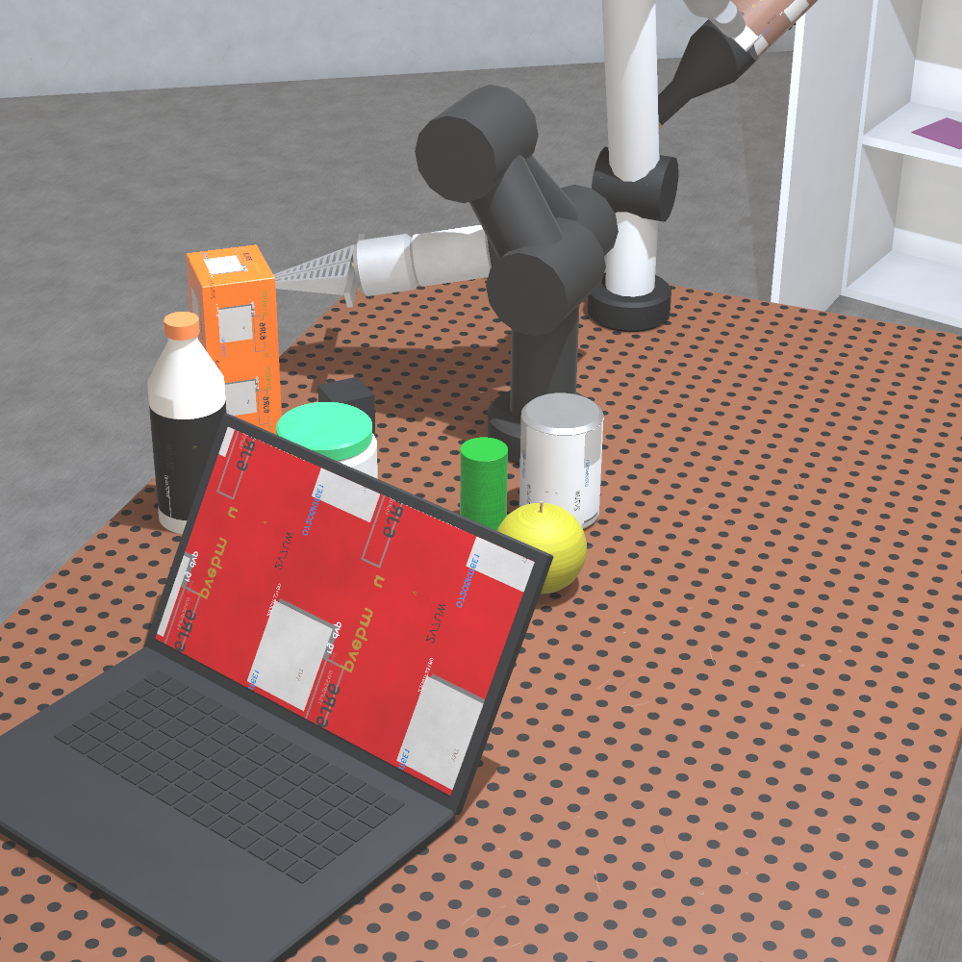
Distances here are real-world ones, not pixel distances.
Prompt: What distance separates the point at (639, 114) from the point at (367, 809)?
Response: about 0.87 m

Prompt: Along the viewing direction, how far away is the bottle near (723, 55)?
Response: about 2.43 m

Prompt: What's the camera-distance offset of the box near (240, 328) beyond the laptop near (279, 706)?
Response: about 0.28 m

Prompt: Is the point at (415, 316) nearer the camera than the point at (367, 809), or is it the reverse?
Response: the point at (367, 809)

